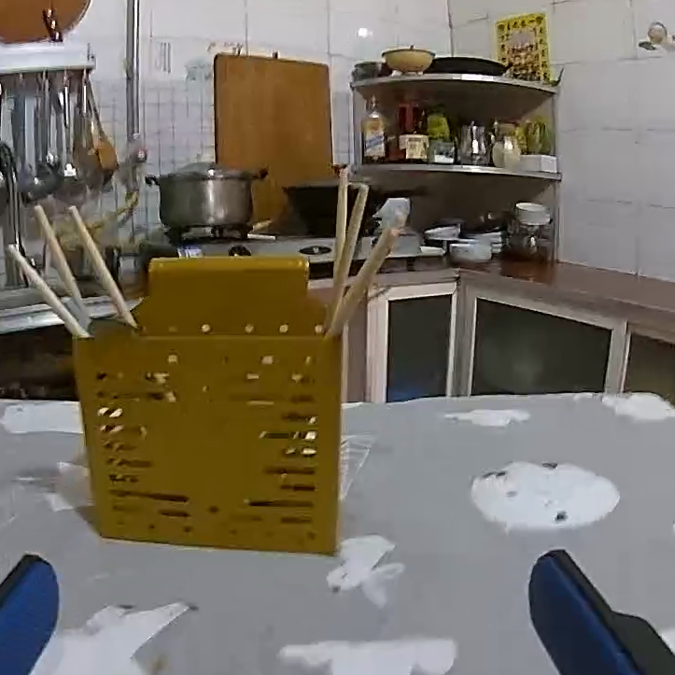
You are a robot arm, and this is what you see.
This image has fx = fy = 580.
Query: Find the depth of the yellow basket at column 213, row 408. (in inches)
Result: 12.3
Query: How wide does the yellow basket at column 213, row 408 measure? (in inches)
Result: 5.9
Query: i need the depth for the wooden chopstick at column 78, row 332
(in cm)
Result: 31.0
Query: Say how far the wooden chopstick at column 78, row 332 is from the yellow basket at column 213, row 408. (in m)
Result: 0.088
